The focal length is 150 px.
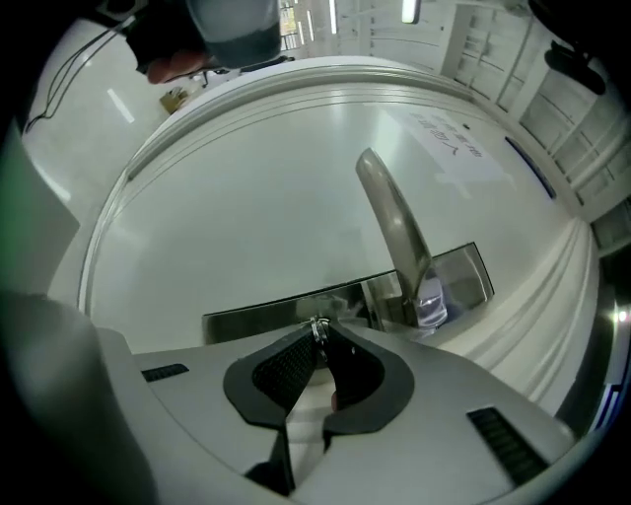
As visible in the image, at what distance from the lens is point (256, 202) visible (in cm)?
18.9

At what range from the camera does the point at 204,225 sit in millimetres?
188

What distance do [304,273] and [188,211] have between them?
23.4 cm

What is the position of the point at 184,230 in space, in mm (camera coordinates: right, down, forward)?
(-213, -33, 190)

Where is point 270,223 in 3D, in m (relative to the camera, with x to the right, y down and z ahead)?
(-0.058, -0.034, 0.175)

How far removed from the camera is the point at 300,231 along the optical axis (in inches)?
6.57

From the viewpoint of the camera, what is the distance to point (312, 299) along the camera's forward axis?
0.433ft

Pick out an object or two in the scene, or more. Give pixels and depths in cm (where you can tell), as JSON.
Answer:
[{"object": "key", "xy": [317, 327]}, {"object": "lock plate", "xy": [257, 318], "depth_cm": 13.3}]

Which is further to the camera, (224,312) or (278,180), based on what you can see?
(278,180)

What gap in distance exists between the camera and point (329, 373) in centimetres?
10.8

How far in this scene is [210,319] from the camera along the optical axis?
138 millimetres

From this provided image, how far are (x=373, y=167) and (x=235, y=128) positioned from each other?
1.337 ft

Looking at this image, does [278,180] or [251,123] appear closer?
[278,180]

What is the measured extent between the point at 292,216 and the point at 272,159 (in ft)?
0.42

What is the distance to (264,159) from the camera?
8.79 inches

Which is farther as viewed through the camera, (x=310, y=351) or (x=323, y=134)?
(x=323, y=134)

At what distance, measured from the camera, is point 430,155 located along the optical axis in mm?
197

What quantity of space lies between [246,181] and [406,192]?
0.23 m
